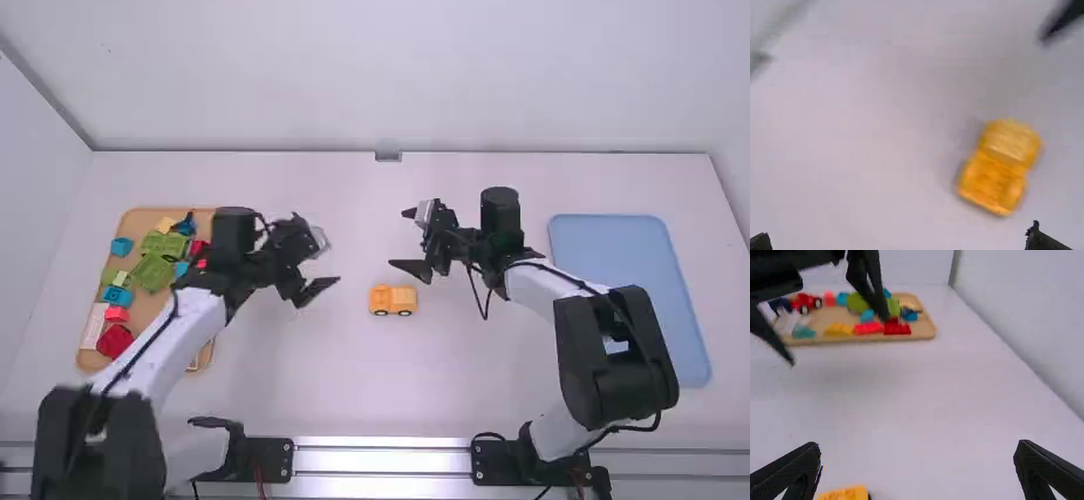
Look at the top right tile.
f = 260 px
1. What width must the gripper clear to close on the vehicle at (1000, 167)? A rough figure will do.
55 mm.
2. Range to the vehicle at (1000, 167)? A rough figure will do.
252 mm.
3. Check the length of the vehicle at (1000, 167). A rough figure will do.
93 mm.
